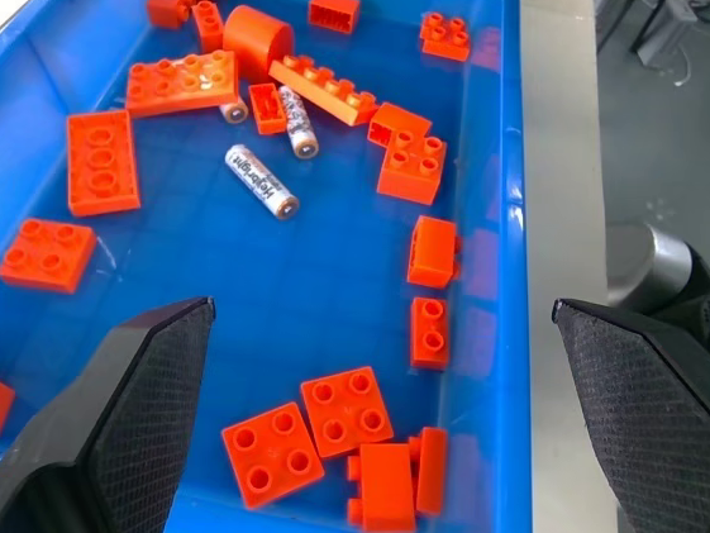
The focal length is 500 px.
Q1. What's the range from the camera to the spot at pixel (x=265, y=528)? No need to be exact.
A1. 12 centimetres.

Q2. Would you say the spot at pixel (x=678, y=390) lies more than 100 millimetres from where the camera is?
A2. Nope.

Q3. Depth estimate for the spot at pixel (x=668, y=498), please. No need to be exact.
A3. 7 centimetres.

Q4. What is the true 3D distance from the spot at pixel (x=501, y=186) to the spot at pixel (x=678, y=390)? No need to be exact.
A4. 13 centimetres.

